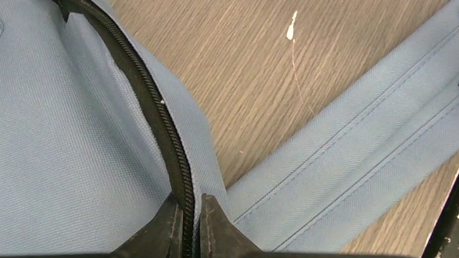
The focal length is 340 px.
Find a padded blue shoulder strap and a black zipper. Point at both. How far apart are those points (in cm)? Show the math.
Padded blue shoulder strap: at (398, 123), depth ≈ 23.2 cm
Black zipper: at (71, 0), depth ≈ 19.3 cm
Difference across the image ≈ 22.2 cm
Depth difference = 23.2 − 19.3 = 3.9 cm
Straight-line distance = √(difference across the image² + depth difference²) = √(22.2² + 3.9²) = 22.5 cm
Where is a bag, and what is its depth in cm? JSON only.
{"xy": [39, 135], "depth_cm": 18.0}
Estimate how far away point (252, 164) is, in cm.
23.5
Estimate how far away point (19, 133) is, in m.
0.180
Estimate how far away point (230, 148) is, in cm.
23.9
